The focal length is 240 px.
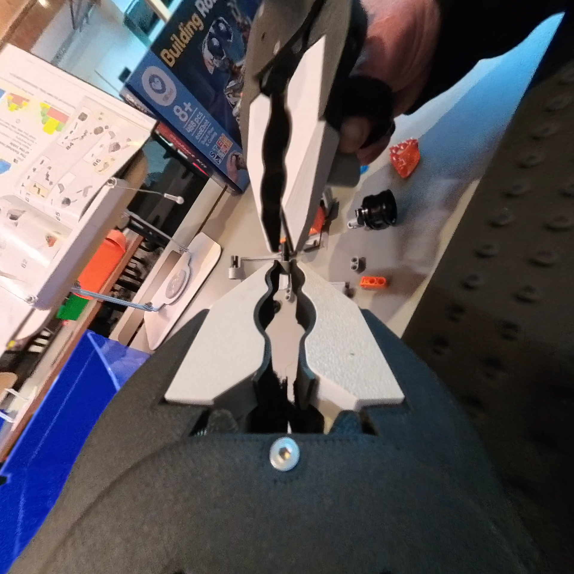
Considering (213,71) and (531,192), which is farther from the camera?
(213,71)

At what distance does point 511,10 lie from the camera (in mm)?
151

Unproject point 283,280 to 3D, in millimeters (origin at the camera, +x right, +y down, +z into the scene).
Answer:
(-3, -6, 218)

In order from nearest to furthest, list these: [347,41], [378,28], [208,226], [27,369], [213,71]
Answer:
[347,41] < [378,28] < [213,71] < [208,226] < [27,369]

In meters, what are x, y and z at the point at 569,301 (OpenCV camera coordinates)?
(0.133, 0.007, 0.113)

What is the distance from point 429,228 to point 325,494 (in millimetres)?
206

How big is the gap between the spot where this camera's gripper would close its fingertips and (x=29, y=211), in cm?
42.5

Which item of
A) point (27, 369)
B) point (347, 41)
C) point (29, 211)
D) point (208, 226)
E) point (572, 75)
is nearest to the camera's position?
point (347, 41)

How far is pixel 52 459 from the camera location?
36.0 cm

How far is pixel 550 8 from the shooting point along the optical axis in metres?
0.16

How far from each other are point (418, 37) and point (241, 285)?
0.591ft

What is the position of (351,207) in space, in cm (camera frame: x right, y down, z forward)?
(7.1, -8.8, 26.6)

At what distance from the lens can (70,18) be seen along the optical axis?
4652mm

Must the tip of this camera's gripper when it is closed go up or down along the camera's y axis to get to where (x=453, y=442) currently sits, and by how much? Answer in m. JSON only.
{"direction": "down", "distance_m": 0.051}

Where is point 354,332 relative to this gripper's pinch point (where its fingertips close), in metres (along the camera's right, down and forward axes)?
(0.023, 0.031, -0.068)

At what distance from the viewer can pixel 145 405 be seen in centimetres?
6.2

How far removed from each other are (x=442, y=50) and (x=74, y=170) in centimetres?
44.7

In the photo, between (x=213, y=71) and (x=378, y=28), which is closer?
(x=378, y=28)

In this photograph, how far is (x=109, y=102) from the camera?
0.37m

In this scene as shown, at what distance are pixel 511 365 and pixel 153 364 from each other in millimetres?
156

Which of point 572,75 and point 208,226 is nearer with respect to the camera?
point 572,75

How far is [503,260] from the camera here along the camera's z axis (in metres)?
0.14

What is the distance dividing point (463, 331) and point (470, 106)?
221 millimetres

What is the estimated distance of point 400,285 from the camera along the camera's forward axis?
0.19 metres

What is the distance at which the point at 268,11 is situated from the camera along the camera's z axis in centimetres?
14.6

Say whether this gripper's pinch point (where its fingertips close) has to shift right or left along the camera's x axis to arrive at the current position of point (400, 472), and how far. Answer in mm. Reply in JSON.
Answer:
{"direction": "right", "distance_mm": 22}
